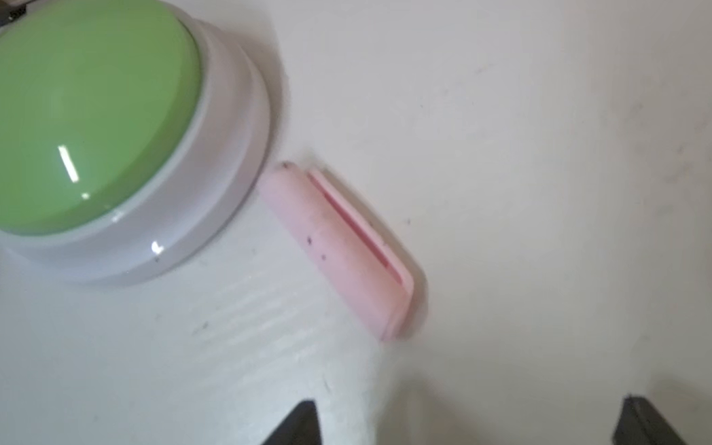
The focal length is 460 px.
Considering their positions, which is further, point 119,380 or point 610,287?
point 119,380

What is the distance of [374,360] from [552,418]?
4.8 centimetres

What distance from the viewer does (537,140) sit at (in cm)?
12.9

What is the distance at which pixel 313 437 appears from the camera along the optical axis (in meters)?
0.099

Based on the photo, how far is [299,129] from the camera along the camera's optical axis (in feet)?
0.520

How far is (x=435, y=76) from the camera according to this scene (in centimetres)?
14.7

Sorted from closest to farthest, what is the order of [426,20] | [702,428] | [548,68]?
[702,428] → [548,68] → [426,20]

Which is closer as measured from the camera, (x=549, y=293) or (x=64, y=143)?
(x=549, y=293)

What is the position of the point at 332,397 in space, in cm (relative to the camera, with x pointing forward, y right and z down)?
(13.0, -0.4, 4.2)

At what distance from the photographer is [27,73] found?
14.9 cm

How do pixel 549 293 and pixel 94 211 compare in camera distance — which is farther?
pixel 94 211

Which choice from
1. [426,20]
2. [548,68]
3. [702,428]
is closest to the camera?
[702,428]

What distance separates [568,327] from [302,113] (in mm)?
105

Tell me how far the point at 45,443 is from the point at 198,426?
0.141ft

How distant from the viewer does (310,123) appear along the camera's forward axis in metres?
0.158

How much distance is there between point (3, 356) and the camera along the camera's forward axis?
0.168 meters

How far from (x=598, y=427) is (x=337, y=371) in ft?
0.223

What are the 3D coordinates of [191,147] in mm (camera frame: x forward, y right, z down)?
(140, -43, -21)

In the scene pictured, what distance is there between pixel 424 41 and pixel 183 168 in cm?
8.3

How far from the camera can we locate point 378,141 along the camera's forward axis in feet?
0.484

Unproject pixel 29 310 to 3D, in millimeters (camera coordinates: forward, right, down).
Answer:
(170, -94, 23)

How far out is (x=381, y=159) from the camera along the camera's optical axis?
145 millimetres

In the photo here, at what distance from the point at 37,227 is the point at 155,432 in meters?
0.058
